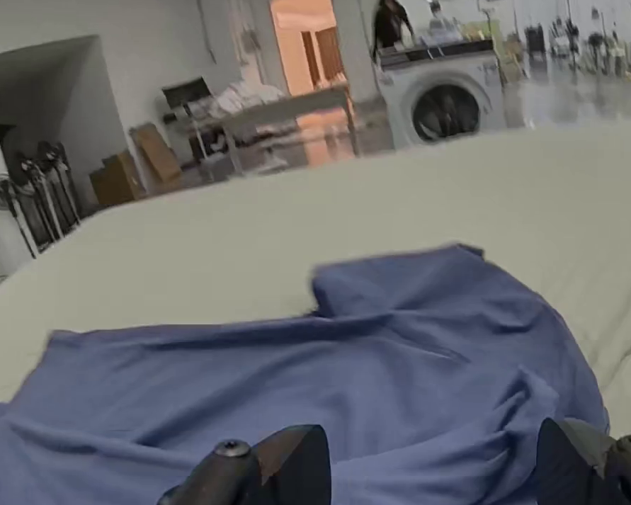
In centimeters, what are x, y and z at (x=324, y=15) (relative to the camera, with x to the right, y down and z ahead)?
(-7.4, -412.7, 639.9)

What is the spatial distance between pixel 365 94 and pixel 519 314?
6.912 metres

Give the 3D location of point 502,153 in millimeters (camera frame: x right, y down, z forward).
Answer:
(368, -204, 731)

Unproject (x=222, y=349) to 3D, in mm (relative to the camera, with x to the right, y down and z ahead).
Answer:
(-96, 95, 398)

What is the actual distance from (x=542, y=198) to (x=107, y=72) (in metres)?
6.122

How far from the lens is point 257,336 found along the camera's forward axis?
15.27 inches

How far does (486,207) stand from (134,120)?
19.898 feet

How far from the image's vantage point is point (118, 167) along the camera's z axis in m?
5.334

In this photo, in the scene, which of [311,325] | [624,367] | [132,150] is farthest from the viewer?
[132,150]

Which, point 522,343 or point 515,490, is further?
point 522,343

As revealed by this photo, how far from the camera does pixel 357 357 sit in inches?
12.81

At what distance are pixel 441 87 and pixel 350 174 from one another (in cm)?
127.2

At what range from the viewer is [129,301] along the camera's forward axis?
23.99 inches

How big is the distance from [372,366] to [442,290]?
0.329 feet

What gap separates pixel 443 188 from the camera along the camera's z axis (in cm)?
64.4

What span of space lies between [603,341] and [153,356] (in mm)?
444

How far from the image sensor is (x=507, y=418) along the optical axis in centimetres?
21.9

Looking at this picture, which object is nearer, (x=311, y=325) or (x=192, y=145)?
(x=311, y=325)

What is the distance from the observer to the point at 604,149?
614 mm

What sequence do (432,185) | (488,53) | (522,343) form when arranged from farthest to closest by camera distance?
1. (488,53)
2. (432,185)
3. (522,343)

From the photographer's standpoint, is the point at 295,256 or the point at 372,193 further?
the point at 372,193

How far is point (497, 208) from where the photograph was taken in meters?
0.514

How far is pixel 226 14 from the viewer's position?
6070 millimetres
